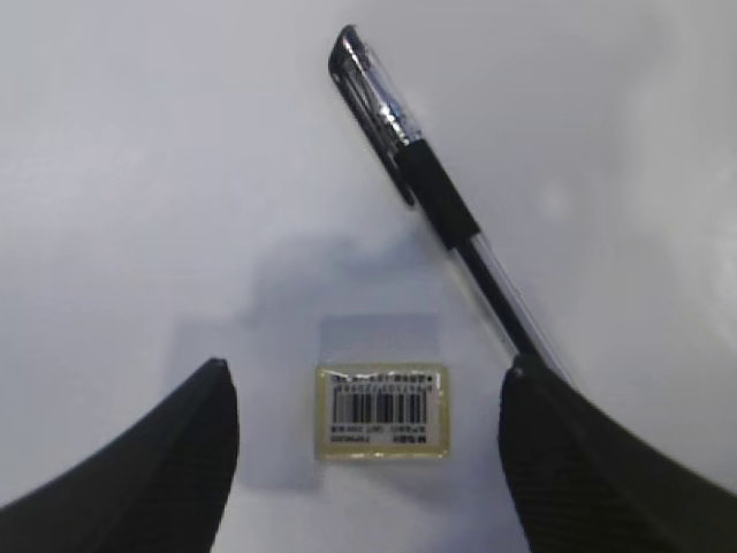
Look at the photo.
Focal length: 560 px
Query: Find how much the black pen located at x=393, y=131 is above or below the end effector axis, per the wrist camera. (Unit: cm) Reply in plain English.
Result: Seen from the wrist camera, the black pen located at x=393, y=131 sits off the gripper axis vertically, at 4.0 cm up.
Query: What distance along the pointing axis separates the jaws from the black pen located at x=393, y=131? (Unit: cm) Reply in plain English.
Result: Projected onto the approach axis, the distance from the fingertips to the black pen located at x=393, y=131 comes to 5.5 cm.
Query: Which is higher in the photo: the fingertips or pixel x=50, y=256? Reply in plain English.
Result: Pixel x=50, y=256 is higher in the photo.
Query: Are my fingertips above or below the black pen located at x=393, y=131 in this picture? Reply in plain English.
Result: The fingertips appear below the black pen located at x=393, y=131 in the picture.
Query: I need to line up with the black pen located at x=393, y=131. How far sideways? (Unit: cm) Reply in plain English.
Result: The side offset from the fingertips to the black pen located at x=393, y=131 works out to 0.9 cm right.
